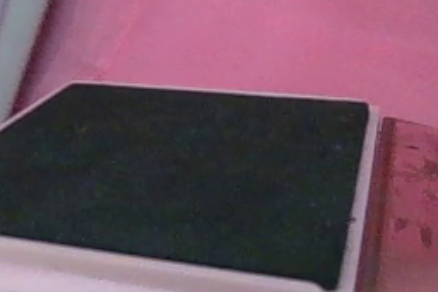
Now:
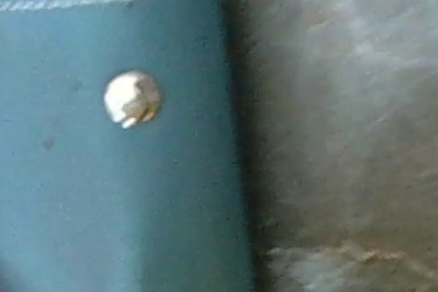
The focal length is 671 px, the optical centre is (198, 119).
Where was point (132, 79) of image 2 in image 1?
out of view
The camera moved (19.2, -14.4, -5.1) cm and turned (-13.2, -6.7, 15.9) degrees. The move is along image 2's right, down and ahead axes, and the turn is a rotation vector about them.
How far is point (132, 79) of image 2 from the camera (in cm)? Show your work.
Same point in image 1: out of view, so can't triangulate
Depth by eye ≈ 7.9 cm
